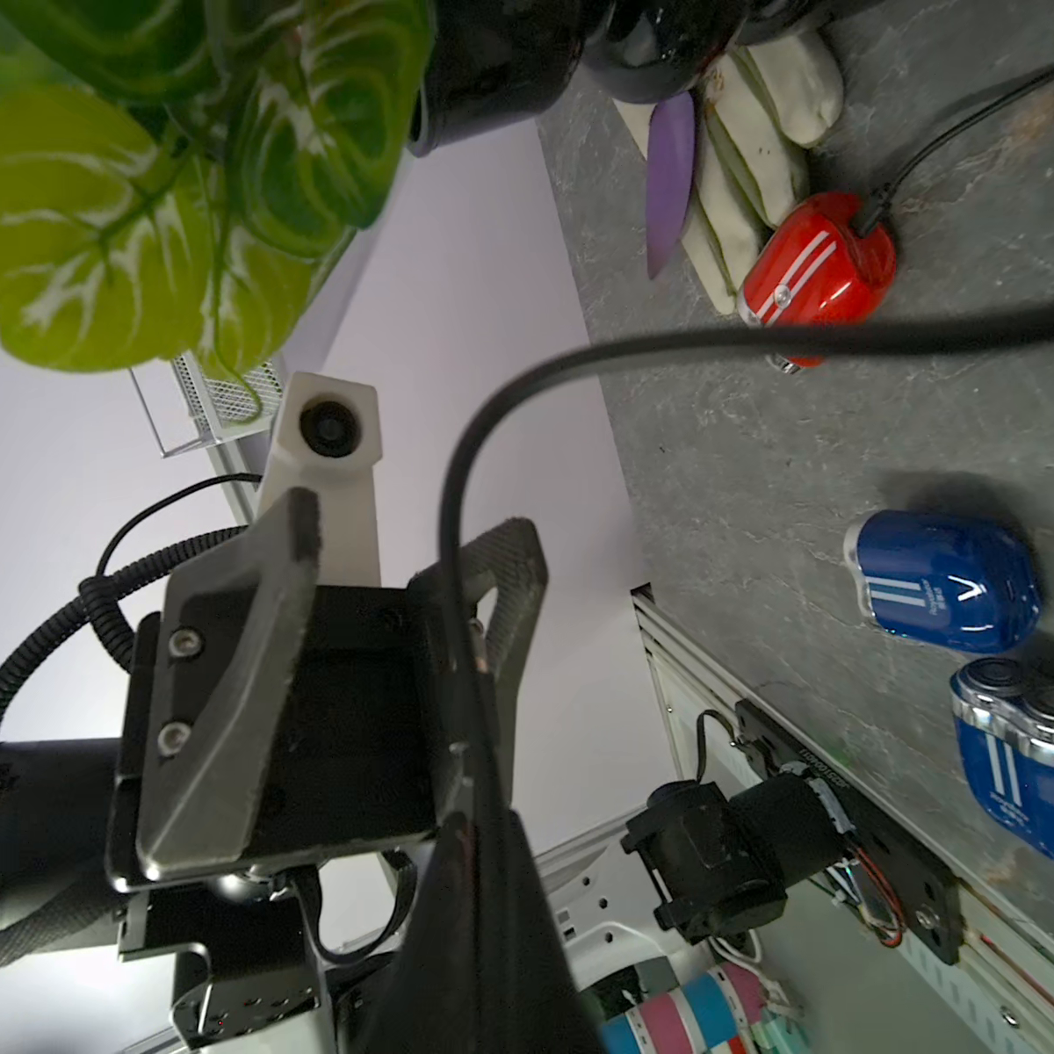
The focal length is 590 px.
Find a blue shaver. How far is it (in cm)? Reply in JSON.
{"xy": [1045, 744], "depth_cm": 21.9}
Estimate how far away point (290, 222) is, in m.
0.104
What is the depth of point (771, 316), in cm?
27.9
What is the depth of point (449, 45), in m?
0.163
